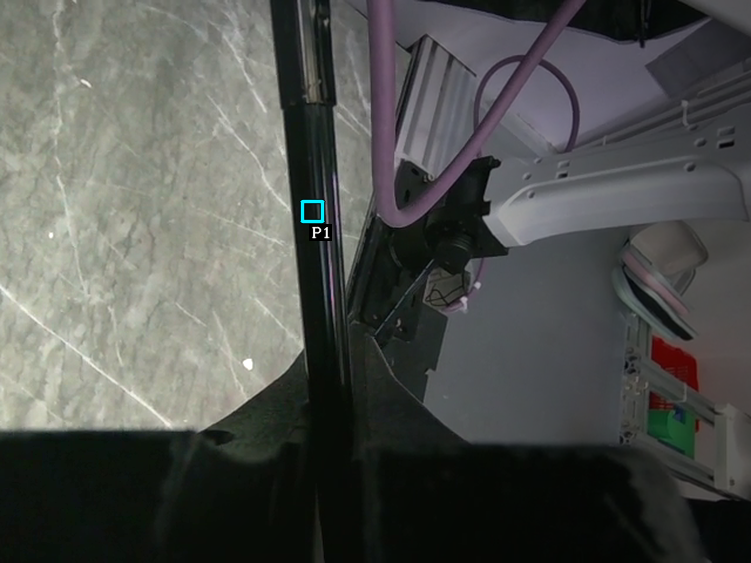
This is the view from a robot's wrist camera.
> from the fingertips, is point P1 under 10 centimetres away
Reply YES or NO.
YES
